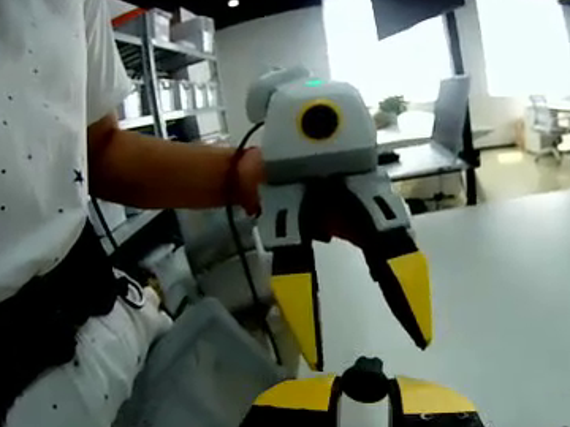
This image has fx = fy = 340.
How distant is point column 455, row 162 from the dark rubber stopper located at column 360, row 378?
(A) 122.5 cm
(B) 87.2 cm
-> B
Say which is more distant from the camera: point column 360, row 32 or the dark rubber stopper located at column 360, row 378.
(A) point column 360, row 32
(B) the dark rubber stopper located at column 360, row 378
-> A
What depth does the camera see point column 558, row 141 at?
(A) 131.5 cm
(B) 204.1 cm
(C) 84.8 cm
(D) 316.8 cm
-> D
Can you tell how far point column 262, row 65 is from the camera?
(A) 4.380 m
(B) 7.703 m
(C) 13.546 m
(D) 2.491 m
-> A
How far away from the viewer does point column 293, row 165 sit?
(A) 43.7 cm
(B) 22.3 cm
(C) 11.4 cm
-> B
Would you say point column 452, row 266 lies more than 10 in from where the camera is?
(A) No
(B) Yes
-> B
